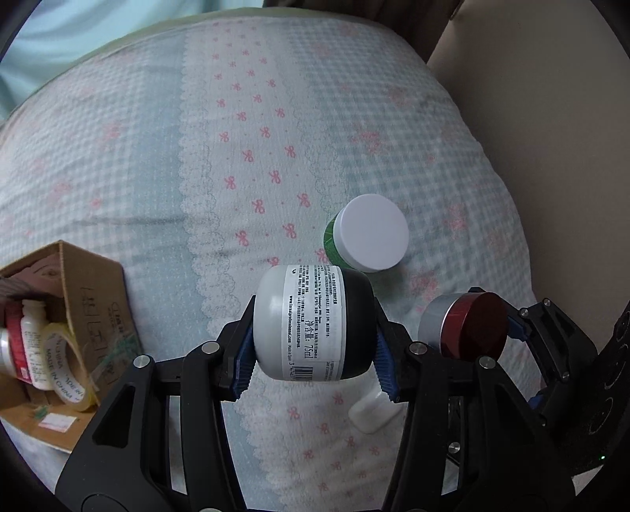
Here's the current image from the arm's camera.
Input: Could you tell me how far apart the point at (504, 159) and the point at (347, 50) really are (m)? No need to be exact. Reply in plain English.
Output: 0.46 meters
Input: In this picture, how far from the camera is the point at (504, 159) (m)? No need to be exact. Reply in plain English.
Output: The camera is 0.45 meters from the point at (504, 159).
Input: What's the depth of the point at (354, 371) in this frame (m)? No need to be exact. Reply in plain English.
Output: The camera is 0.09 meters from the point at (354, 371).
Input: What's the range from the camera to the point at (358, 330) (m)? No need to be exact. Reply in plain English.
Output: Around 0.09 meters.
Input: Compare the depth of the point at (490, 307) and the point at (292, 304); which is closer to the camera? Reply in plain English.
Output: I'd say the point at (292, 304).
